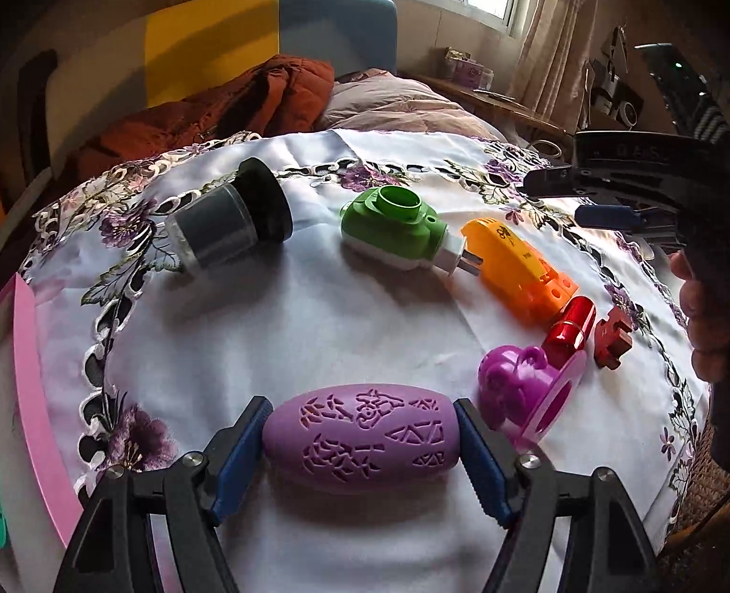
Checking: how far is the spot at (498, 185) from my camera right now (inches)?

roughly 12.2 inches

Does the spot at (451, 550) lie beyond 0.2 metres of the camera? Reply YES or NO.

NO

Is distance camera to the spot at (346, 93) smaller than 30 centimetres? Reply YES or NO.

NO

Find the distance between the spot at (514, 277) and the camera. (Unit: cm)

roughly 17.9 centimetres

